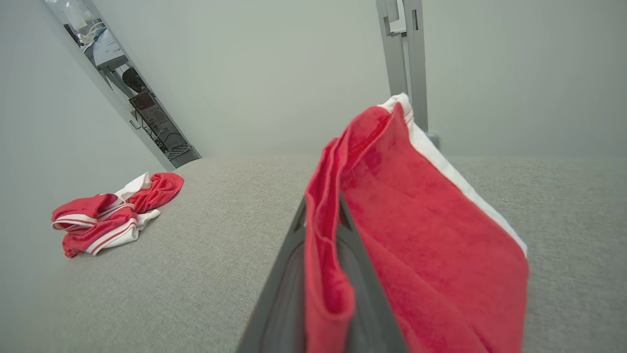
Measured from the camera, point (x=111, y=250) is 38.6 centimetres away.
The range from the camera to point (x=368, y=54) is 52.3 centimetres.
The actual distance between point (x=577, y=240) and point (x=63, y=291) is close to 62.4 centimetres.
